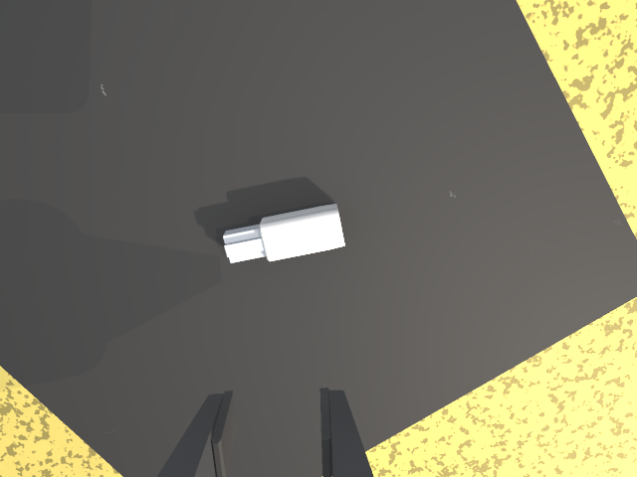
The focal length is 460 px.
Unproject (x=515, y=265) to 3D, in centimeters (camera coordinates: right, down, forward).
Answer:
(8.3, 1.2, 19.5)

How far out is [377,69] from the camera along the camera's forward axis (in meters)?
0.168

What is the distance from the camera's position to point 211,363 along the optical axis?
20.6cm

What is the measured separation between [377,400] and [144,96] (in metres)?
0.164

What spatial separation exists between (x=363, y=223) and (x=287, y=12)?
0.083 meters

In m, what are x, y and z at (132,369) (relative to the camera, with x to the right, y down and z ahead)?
(-0.083, 0.059, 0.206)

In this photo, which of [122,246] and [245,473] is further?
[245,473]

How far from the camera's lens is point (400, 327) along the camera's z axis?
20.3cm

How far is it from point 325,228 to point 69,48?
0.368 ft

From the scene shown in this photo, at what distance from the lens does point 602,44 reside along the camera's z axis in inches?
6.61

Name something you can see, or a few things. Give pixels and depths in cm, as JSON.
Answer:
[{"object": "plug", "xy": [287, 236], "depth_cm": 17.4}]

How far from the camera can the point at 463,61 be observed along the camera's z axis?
16.8 cm

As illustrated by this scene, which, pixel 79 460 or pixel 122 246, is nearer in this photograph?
pixel 122 246

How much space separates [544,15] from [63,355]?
23.8cm

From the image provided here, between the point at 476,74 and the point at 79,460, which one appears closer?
the point at 476,74

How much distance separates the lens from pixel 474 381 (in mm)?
213

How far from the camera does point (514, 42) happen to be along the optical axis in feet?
0.546

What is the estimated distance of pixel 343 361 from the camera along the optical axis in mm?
208
